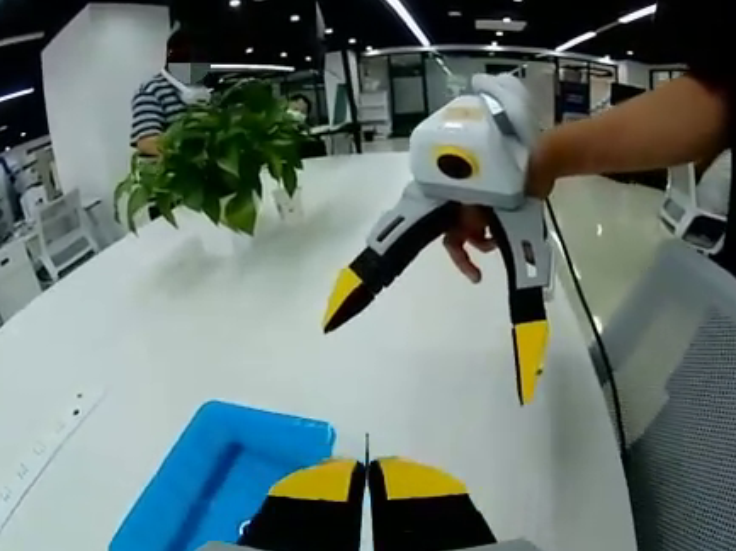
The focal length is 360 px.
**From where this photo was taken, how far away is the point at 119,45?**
212.7 centimeters.

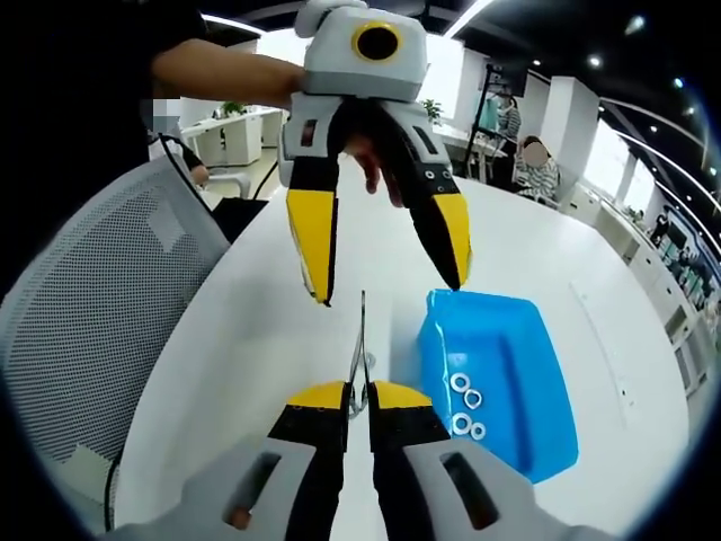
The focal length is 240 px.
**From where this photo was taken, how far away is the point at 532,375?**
16.6 centimeters.

